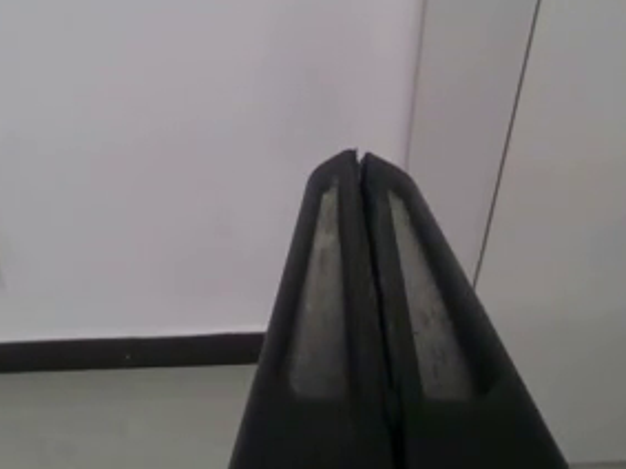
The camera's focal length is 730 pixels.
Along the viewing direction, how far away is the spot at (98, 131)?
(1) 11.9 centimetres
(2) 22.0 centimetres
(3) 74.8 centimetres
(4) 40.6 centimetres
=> 3
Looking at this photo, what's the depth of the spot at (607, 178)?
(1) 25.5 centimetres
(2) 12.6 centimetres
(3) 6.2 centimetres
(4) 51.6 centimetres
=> 4
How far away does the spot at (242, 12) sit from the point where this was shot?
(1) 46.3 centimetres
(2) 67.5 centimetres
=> 2
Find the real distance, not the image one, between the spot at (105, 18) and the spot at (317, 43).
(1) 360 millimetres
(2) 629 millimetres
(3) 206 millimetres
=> 3
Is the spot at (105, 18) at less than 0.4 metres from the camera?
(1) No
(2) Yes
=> 1
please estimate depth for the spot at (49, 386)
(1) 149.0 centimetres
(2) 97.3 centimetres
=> 2
